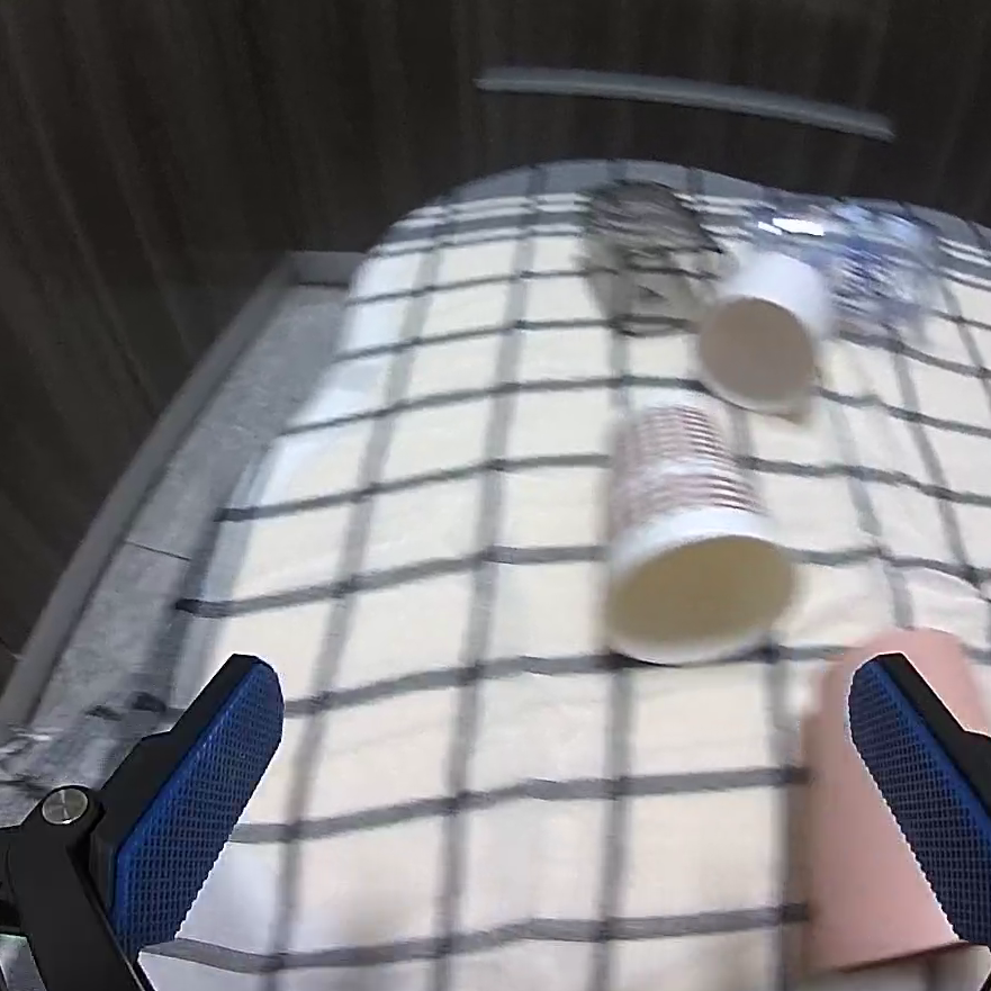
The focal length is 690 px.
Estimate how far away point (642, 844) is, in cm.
21.3
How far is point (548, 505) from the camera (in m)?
0.310
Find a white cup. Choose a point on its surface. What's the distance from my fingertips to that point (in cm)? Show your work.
Where the fingertips would meet: at (566, 643), depth ≈ 13.1 cm
White cup: at (766, 338), depth ≈ 32.3 cm
Forward = object depth - fingertip depth = 32.3 - 13.1 = 19.2 cm
Right of the fingertips ≈ 9.7 cm
Down from the fingertips ≈ -9.6 cm
Total distance = √(forward² + right² + down²) = √(19.2² + 9.7² + (-9.6)²) = 23.6 cm
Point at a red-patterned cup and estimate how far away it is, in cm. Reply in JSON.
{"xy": [687, 534], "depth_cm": 21.8}
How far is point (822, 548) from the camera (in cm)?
29.7
